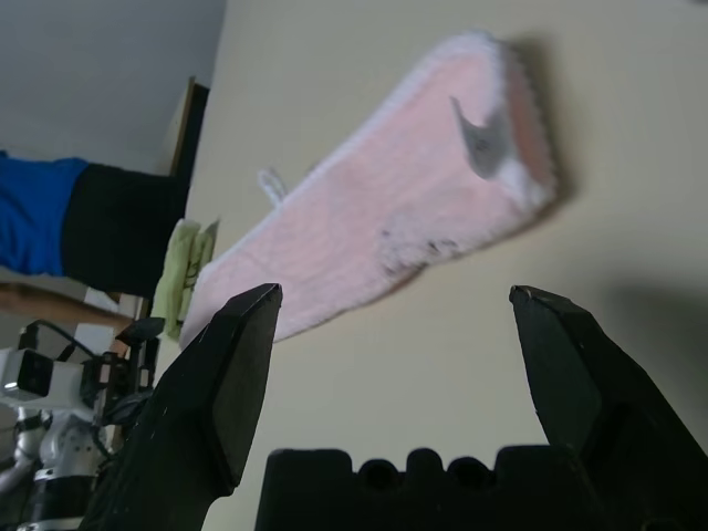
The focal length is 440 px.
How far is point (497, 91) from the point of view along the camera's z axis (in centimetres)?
18.1

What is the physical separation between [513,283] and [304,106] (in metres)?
0.333

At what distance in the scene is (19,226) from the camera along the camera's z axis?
41.36 inches

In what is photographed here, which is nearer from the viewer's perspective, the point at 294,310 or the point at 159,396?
the point at 159,396

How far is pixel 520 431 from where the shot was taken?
15.3 cm

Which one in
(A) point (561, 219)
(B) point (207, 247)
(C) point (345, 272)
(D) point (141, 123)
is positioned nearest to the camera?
(A) point (561, 219)

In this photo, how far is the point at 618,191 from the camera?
0.471ft

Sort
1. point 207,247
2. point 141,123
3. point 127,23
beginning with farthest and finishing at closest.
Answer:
point 141,123 → point 127,23 → point 207,247

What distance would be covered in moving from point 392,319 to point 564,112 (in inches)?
4.93

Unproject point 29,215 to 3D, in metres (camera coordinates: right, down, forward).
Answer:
(-0.783, -0.124, 1.052)

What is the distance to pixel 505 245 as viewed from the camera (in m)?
0.180

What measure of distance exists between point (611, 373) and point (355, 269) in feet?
0.641

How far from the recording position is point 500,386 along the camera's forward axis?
0.165 m

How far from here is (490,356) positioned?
17.2 cm

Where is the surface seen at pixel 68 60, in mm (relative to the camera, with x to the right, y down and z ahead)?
(-1310, -956, 2001)

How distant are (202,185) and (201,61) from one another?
1.468 meters

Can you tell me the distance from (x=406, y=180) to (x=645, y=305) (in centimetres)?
13.8

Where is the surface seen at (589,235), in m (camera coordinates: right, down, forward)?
(0.082, -0.011, 0.149)

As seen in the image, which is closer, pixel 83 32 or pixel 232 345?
pixel 232 345

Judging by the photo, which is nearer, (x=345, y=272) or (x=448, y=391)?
(x=448, y=391)

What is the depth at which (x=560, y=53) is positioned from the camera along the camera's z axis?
17.9cm

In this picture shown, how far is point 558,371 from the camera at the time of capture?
0.093 m

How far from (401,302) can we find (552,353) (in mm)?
134
